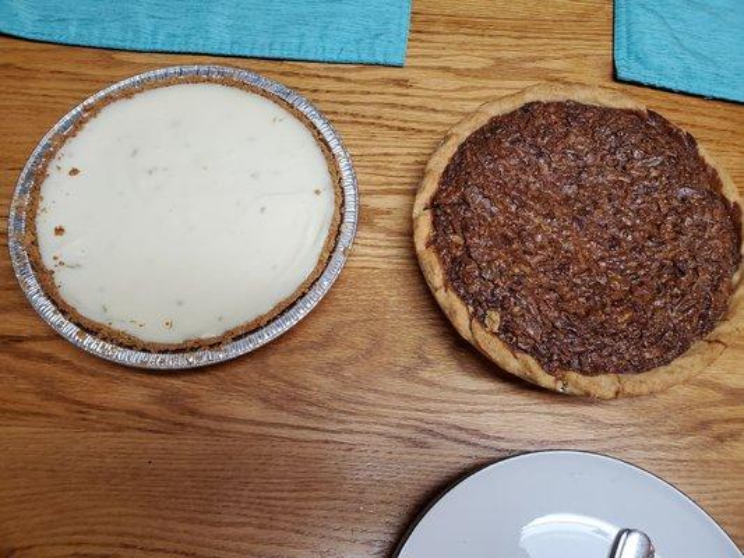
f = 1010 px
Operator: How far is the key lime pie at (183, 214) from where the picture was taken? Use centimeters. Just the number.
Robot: 66.7
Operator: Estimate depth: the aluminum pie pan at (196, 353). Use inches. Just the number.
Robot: 24.7
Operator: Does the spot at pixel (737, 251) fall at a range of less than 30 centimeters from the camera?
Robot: no
